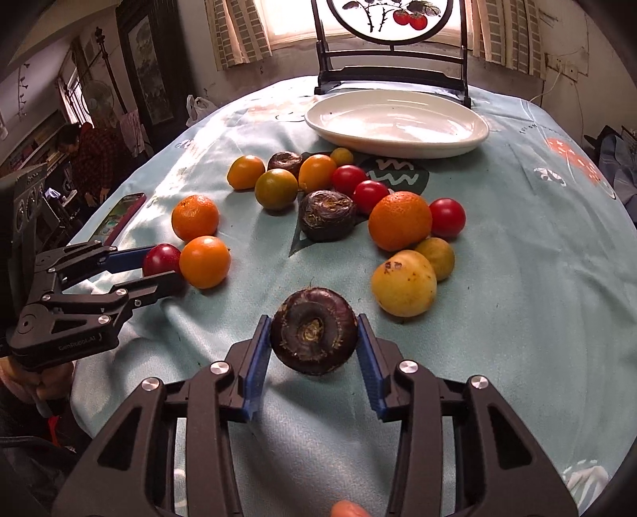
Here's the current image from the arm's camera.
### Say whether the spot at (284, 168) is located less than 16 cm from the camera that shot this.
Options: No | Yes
No

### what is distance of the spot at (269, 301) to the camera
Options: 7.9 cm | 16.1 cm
16.1 cm

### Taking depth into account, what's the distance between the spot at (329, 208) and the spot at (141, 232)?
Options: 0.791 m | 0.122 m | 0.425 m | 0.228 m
0.228 m

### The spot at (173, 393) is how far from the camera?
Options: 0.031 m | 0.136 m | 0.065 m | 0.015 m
0.065 m

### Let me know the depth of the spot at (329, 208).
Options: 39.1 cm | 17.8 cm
17.8 cm

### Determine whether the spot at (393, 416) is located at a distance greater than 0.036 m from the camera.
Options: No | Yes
Yes

